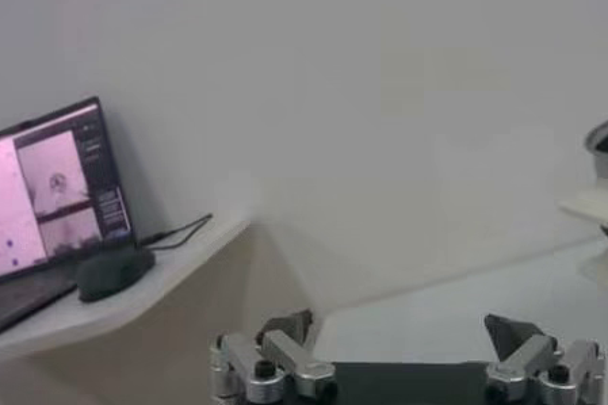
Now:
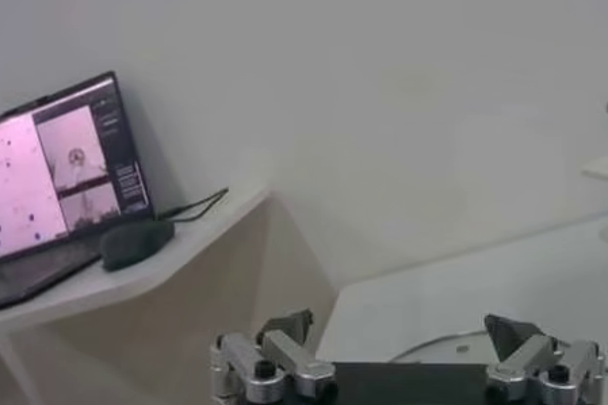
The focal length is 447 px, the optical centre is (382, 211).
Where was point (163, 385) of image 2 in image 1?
out of view
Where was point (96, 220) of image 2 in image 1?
[77, 245]
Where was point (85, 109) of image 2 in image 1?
[68, 134]
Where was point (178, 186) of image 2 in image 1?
[161, 211]
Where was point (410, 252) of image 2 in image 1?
[396, 278]
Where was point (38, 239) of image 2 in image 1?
[16, 265]
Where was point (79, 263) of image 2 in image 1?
[55, 293]
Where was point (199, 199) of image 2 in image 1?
[183, 225]
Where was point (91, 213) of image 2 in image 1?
[71, 239]
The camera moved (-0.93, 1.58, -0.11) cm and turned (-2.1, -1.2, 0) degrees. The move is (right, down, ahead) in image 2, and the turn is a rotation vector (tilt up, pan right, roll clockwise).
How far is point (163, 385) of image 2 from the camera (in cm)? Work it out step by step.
Same point in image 1: out of view, so can't triangulate
Estimated depth ≈ 89.8 cm
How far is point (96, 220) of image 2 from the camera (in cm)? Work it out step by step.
Same point in image 1: (77, 245)
Lens distortion: small
With the camera's turn undone = (77, 245) rotated by (2.1, 1.2, 0) degrees = (91, 228)
Disparity in y = 228 - 220 = 8 px, too small to triangulate
Estimated depth ≈ 74.6 cm
